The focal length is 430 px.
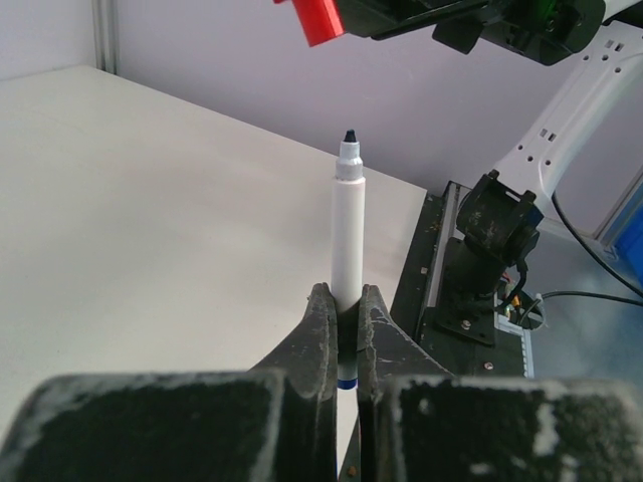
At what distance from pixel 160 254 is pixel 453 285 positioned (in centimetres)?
34.5

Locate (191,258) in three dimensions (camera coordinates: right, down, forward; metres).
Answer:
(-0.143, 0.020, 0.490)

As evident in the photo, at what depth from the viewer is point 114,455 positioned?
32 millimetres

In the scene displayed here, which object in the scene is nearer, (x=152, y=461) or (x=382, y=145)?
(x=152, y=461)

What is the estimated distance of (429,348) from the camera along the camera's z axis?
451mm

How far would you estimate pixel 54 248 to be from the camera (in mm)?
457

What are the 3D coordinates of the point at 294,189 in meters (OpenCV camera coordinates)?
(-0.039, -0.079, 0.666)

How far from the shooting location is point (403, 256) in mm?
587

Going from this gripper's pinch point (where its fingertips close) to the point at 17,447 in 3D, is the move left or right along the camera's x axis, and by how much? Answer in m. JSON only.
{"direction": "left", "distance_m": 0.033}

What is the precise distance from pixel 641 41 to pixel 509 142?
1.102ft

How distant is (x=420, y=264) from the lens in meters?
0.581

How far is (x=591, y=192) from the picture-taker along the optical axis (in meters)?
0.730

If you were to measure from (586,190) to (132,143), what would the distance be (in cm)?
75.7

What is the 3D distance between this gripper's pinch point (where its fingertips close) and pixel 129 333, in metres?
0.310

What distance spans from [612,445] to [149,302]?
0.441 m

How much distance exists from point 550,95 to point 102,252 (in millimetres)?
681

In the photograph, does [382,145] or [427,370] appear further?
[382,145]

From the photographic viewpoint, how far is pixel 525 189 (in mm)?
444

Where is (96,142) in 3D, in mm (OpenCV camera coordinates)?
(-320, -142, 644)

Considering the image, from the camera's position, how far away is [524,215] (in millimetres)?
443

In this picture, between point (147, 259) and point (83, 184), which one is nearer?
point (147, 259)

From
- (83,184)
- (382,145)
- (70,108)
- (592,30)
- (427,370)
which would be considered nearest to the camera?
(427,370)

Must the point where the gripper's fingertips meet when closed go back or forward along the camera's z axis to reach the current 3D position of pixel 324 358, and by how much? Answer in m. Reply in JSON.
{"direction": "back", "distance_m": 0.064}

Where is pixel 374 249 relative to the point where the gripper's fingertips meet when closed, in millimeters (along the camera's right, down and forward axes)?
(62, -7, 437)

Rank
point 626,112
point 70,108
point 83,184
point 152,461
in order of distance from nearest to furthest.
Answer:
point 152,461 < point 83,184 < point 626,112 < point 70,108

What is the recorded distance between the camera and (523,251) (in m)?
0.462

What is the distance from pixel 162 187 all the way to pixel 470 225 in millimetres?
398
